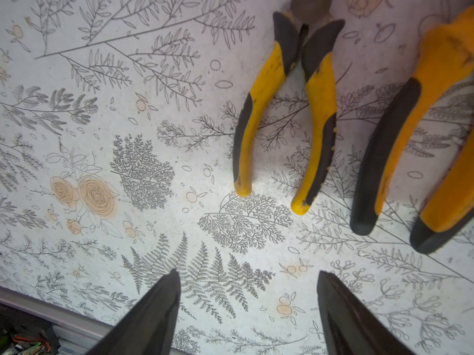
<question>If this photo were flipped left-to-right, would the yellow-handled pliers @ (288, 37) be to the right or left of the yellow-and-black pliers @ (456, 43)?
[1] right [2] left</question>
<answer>[1] right</answer>
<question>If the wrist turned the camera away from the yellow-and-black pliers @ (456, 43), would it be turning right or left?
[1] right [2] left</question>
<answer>[2] left</answer>
